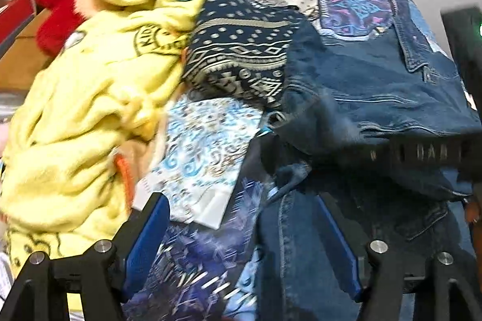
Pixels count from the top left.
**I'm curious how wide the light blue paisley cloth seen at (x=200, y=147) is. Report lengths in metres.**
0.090m.

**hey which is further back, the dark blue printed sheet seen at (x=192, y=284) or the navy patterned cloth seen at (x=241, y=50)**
The navy patterned cloth.

